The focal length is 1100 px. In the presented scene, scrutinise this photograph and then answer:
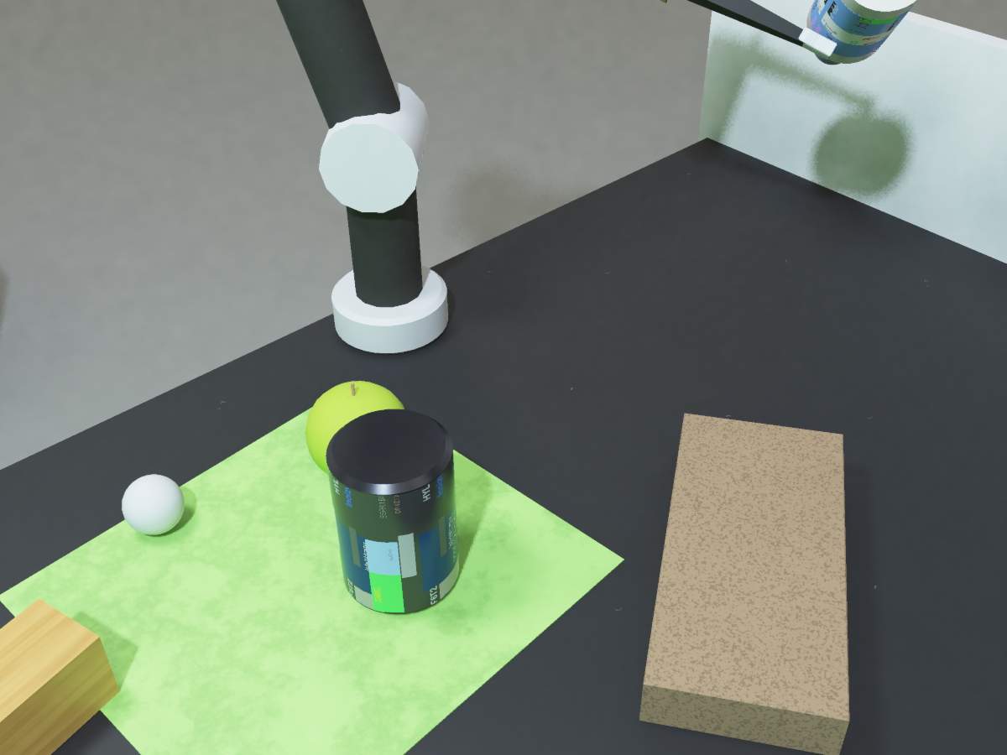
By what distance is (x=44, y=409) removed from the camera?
1848 mm

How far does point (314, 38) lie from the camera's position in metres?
0.753

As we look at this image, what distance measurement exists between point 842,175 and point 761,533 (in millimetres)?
526

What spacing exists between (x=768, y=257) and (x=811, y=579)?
42.0 centimetres

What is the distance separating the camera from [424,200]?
2397 mm

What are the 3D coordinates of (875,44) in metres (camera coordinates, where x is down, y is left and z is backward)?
(-0.224, -0.250, -0.743)

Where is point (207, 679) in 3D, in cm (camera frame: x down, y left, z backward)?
(17.7, 17.3, -64.7)

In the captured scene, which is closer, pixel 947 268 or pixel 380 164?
pixel 380 164

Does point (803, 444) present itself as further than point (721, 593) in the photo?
Yes

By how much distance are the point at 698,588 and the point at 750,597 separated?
0.030 meters

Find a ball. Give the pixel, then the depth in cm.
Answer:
[153,504], 71.5 cm

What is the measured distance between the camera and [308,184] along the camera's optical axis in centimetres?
245.7

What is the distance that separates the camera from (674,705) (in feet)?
1.992

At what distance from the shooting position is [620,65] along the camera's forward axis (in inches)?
116.68

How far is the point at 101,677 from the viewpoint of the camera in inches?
24.53

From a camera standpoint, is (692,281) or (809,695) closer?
(809,695)

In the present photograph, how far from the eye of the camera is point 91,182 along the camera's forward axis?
8.124ft

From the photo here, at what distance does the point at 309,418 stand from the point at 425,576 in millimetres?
155

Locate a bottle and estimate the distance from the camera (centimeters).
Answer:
[856, 25], 70.4 centimeters
